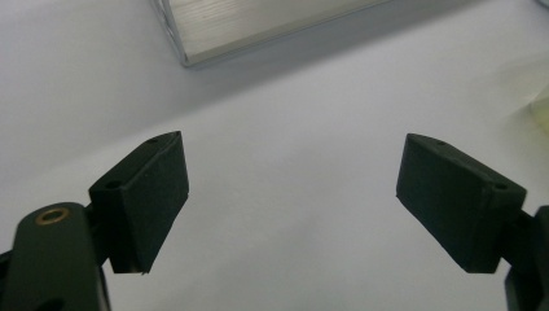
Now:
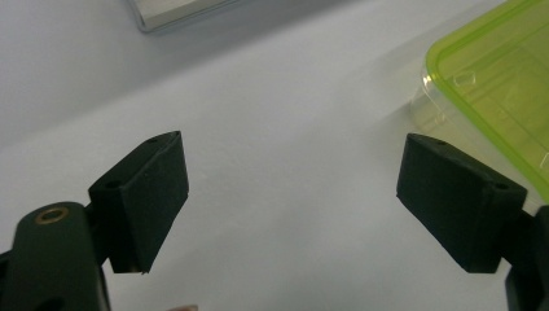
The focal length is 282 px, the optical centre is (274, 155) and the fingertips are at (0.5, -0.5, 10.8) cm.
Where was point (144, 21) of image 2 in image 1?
[187, 57]
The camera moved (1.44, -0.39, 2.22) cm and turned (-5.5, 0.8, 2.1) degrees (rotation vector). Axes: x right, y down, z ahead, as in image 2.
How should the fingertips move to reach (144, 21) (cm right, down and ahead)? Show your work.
Same point in image 1: (187, 57)
Lens distortion: small
Without the rotation = (187, 57) rotated by (5.5, -0.8, -2.1) degrees = (175, 29)
Shift in x = 175 − 144 = 31 px
Pixels from centre = 175 − 274 = -99 px
Depth = (focal length × move right − pixels from centre × move ahead) / shift = (282 × 1.44 − (-99) × 2.22) / 31 = (406.08 − (-219.78)) / 31 = 625.86 / 31 = 20.2 cm
Right of the camera = (x − centre x) × depth / focal length = (144 − 274) × 20.2 / 282 = -9.3 cm
Down from the camera = (y − centre y) × depth / focal length = (21 − 155) × 20.2 / 282 = -9.6 cm
Offset = (right, down, depth) − fingertips = (-9.3, -9.6, 20.2) − (0.5, -0.5, 10.8) = (-9.8, -9.1, 9.4) cm
Would the fingertips close on that exact spot? no
